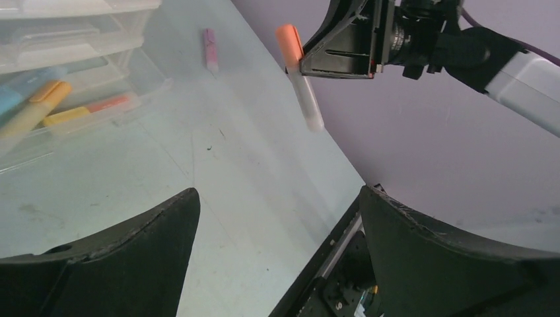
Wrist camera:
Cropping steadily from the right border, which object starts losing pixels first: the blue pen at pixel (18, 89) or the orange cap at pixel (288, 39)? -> the orange cap
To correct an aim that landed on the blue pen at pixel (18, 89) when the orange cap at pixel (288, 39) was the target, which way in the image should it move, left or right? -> right
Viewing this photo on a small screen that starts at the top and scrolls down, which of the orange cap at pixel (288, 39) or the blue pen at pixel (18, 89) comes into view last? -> the blue pen
